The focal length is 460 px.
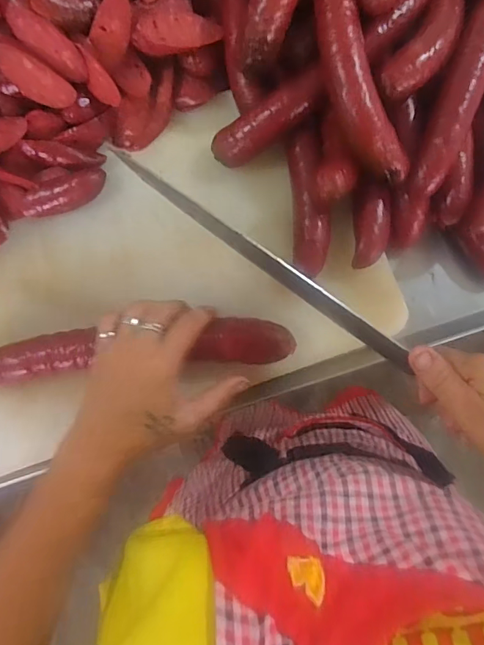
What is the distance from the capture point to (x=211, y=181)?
44.7 centimetres

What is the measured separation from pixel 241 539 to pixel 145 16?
0.428 metres

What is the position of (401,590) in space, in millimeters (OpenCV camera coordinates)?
(74, 118, 227)

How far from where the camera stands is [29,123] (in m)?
0.411

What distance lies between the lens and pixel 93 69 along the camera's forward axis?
0.392 m

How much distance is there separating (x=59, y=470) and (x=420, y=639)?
24.4 cm

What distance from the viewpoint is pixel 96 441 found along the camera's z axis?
351 mm

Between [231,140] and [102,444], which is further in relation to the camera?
[231,140]

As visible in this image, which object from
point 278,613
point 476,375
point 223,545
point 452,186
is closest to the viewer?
point 278,613

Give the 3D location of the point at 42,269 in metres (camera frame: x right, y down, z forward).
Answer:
(-0.187, -0.056, 0.445)

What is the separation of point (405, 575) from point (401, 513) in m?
0.054

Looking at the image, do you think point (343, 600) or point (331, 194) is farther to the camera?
point (331, 194)

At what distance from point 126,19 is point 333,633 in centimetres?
46.4

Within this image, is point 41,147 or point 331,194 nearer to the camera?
point 331,194

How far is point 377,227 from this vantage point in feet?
1.316

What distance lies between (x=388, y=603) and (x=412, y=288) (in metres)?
0.293

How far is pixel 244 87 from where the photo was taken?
0.419 metres

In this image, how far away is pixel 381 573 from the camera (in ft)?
0.800

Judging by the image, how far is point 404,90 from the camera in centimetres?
36.2

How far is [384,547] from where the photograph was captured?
257mm

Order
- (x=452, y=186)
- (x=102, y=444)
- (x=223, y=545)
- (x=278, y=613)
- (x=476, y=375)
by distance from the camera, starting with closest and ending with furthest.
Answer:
(x=278, y=613), (x=223, y=545), (x=476, y=375), (x=102, y=444), (x=452, y=186)

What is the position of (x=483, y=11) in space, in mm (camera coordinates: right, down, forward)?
(219, -283, 360)

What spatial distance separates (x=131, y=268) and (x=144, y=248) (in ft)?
0.072
